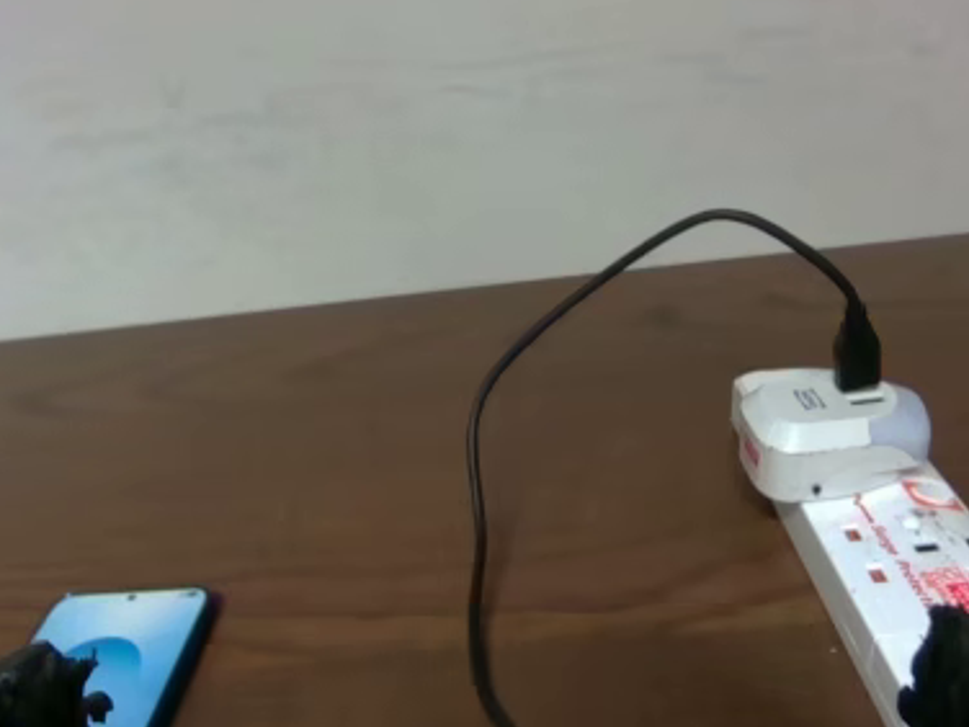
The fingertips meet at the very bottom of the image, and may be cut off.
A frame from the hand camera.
Projected onto the approach axis, the distance from the fingertips to the white adapter at (828, 421) comes to 22 cm.
From the hand's current position, the white adapter at (828, 421) is to the right.
